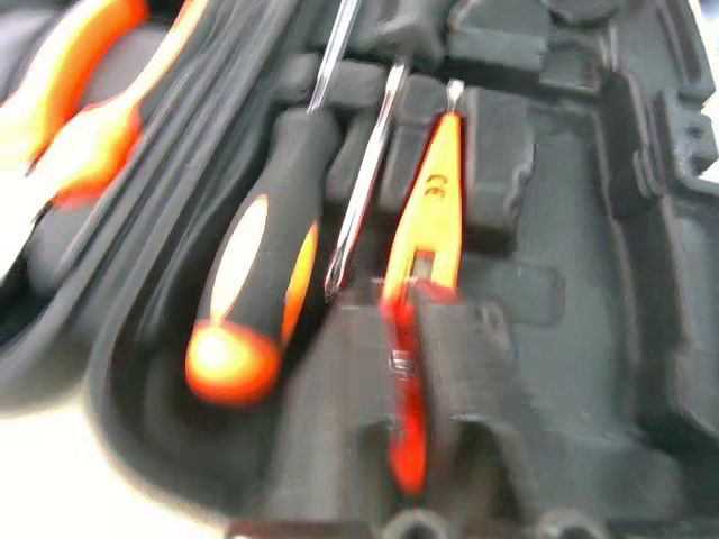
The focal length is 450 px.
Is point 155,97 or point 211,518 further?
point 155,97

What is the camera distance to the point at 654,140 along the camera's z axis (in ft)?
0.43

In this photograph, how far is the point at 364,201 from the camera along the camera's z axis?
0.398ft

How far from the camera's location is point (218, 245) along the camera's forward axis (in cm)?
11.4

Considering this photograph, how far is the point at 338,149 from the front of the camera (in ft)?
0.43

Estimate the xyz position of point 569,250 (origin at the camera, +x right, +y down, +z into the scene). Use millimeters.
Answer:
(62, -6, 131)

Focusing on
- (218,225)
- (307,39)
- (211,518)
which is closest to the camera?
(211,518)

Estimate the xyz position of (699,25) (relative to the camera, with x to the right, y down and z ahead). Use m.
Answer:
(0.117, -0.085, 0.151)

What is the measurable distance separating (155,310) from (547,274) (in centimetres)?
10.4

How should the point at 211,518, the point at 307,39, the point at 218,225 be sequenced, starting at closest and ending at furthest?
1. the point at 211,518
2. the point at 218,225
3. the point at 307,39

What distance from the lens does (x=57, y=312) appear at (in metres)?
0.10

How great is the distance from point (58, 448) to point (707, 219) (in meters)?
0.17

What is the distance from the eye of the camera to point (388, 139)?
131 millimetres

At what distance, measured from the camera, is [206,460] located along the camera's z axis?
9.5 centimetres

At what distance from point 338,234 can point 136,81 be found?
0.249 ft

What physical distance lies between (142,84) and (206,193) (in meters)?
0.04

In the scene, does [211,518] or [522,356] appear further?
[522,356]

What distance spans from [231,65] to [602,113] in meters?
0.12

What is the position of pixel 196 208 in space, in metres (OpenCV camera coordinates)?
(-0.041, -0.016, 0.112)

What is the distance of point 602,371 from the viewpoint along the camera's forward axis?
114 millimetres

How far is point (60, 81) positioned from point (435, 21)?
121mm

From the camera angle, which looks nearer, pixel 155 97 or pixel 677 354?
pixel 677 354

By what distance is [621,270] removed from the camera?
12.9 cm
